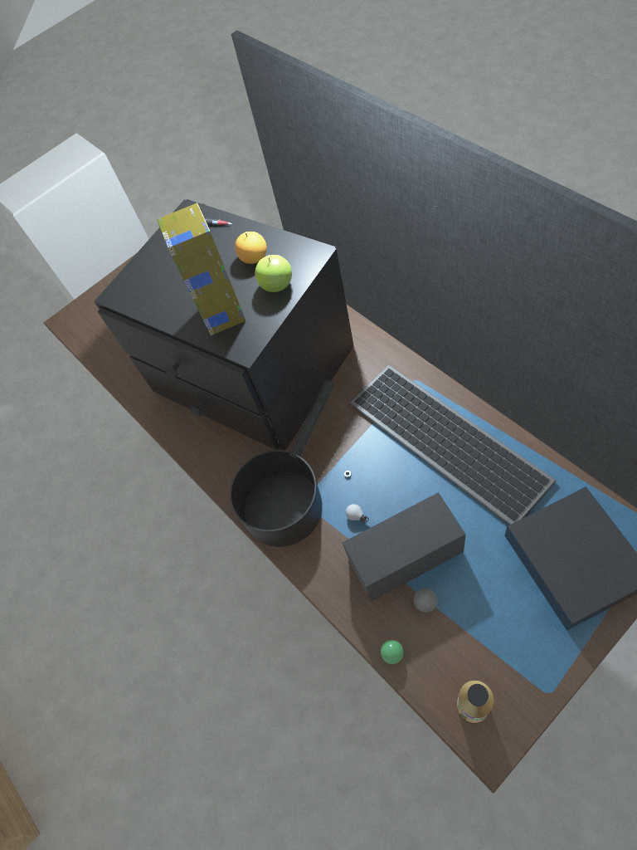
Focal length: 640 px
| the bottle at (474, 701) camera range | 0.94 meters |
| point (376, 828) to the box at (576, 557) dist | 1.16 meters |
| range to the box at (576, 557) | 1.12 meters |
